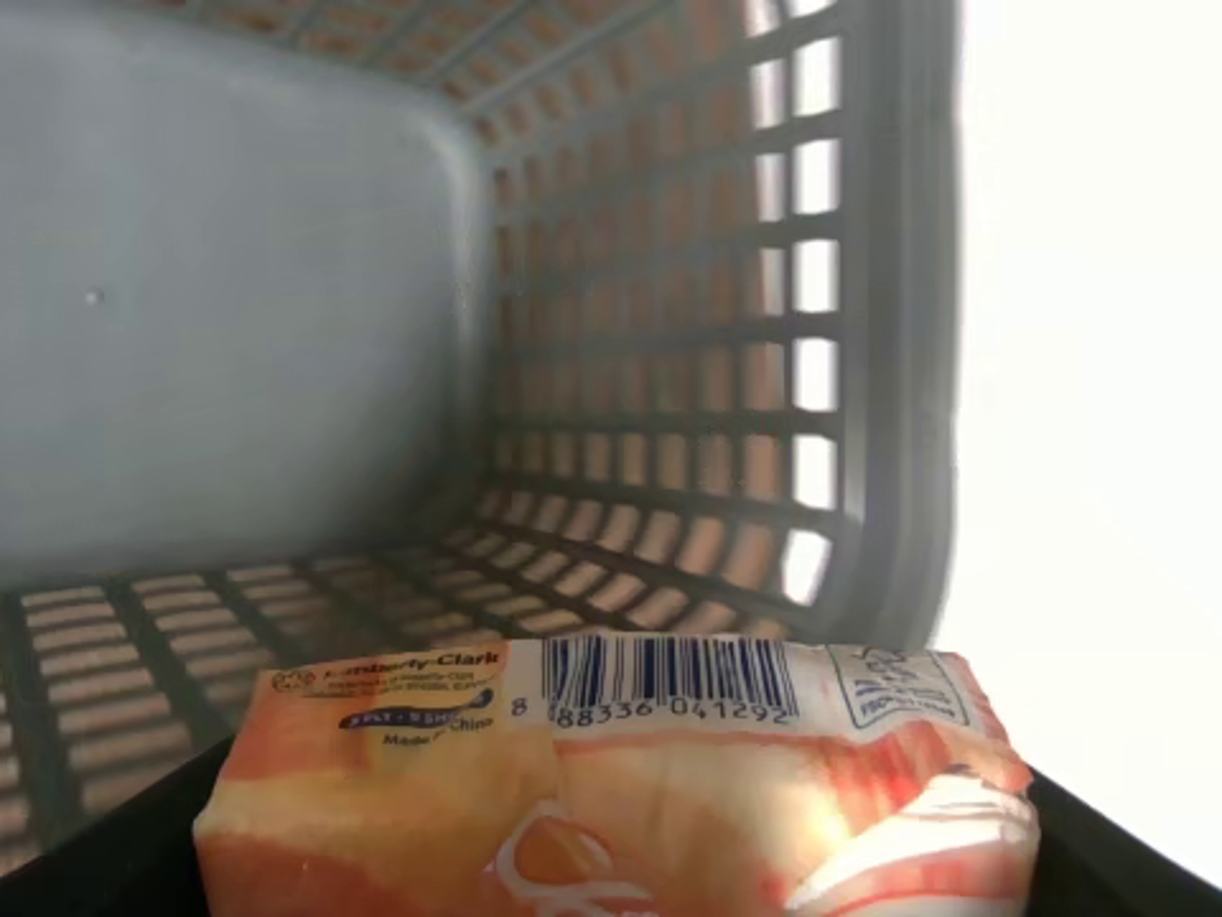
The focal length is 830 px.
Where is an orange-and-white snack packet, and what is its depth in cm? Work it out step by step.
Location: (584, 775)
Opposite edges: (220, 775), (1027, 775)
Size in pixels = 1027 - 220 = 807 px
True size: about 7.1 cm
Depth = focal length * true size / size in pixels = 830 * 7.1 / 807 = 7.3 cm
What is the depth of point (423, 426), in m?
0.42
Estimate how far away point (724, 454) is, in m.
0.33
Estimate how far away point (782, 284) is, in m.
0.31
